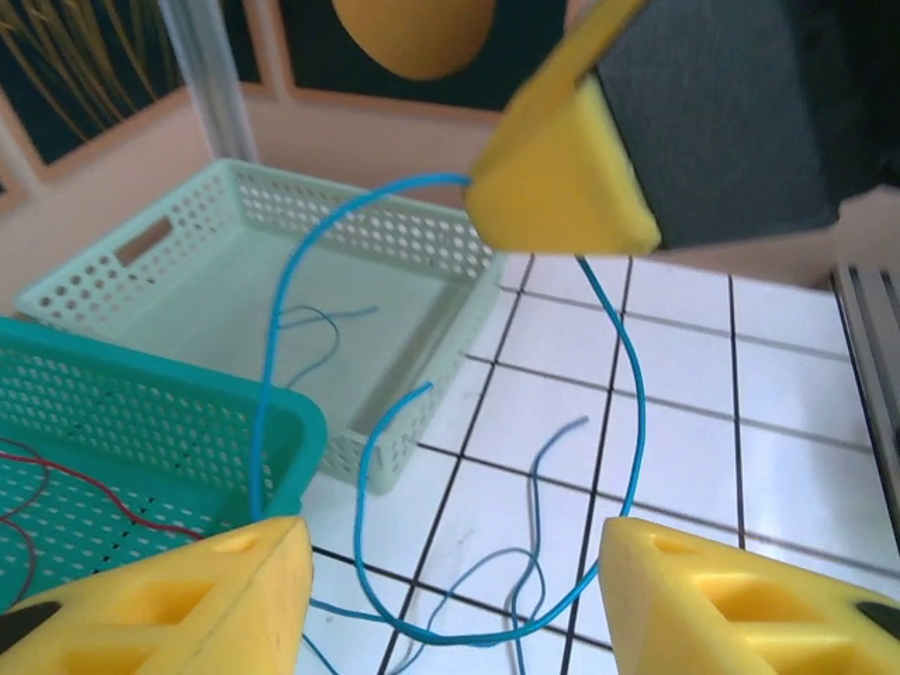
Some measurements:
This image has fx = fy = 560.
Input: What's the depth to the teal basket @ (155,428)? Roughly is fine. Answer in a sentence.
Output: In camera coordinates, the teal basket @ (155,428) has a depth of 15 inches.
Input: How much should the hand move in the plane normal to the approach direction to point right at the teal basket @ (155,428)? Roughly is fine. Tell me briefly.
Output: Shift 8 inches left and 6 inches down.
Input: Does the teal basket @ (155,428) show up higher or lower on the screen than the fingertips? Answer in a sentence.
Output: In the image, the teal basket @ (155,428) appears higher than the fingertips.
